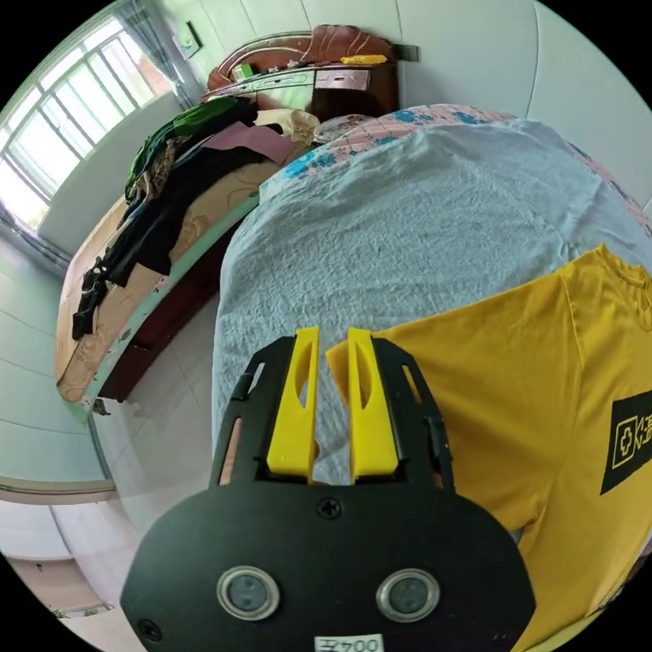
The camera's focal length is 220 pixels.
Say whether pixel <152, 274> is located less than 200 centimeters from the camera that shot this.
yep
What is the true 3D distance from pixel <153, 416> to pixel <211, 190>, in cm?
179.5 centimeters
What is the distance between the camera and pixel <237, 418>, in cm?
7.3 centimeters
